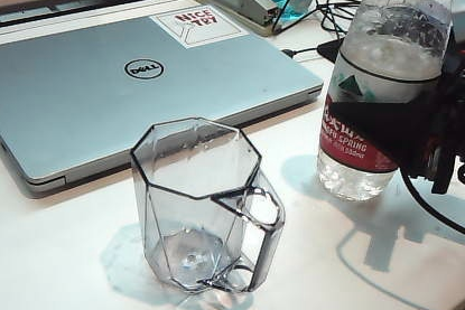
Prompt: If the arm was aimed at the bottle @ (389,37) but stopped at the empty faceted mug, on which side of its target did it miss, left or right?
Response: Left.

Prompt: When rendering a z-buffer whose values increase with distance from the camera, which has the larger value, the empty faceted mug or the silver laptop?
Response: The silver laptop.

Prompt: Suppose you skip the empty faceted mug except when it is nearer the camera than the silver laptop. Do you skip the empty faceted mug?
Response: No.

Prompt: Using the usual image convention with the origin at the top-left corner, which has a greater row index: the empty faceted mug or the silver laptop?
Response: The empty faceted mug.

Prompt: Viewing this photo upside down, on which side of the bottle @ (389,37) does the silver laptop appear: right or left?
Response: Right.

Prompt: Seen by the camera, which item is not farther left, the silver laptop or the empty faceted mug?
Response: The empty faceted mug.

